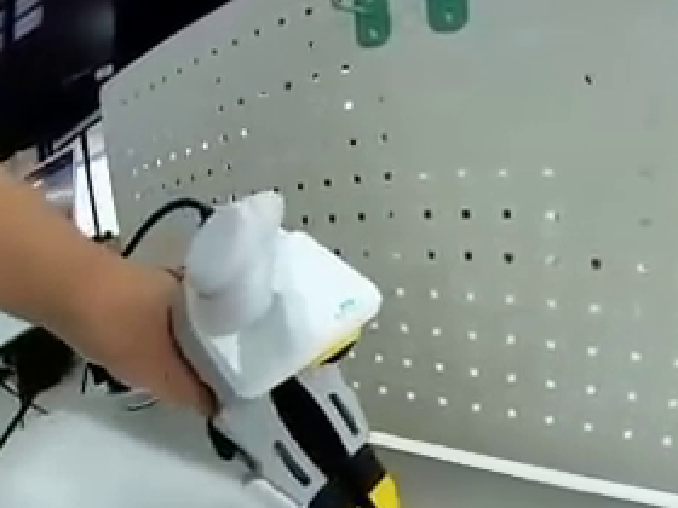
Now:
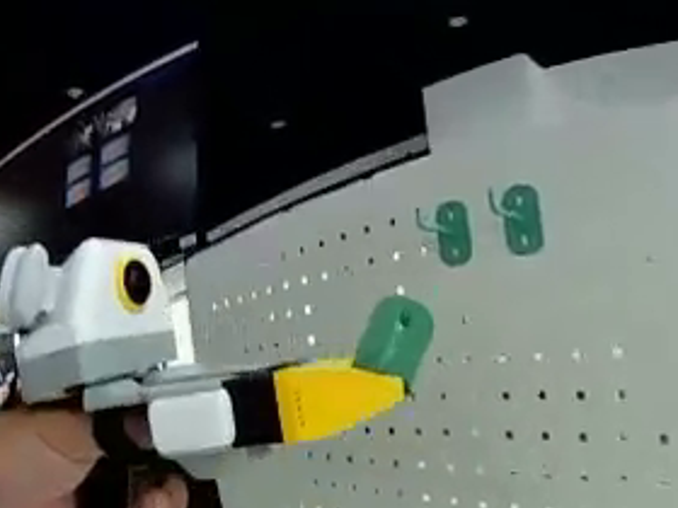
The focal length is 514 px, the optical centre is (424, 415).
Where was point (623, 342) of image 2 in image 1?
[555, 161]
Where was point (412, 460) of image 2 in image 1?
hidden
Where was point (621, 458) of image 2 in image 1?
[549, 282]
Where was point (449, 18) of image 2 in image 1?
out of view
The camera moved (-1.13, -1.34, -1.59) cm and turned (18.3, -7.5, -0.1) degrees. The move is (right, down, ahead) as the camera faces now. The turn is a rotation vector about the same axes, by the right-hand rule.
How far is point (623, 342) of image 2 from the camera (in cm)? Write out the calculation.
In image 1: (555, 161)
Lens distortion: too large to triangulate
Depth by eye ≈ 28.1 cm
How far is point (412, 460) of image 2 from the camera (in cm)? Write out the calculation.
In image 1: hidden, so can't triangulate
Depth by eye ≈ 39.3 cm
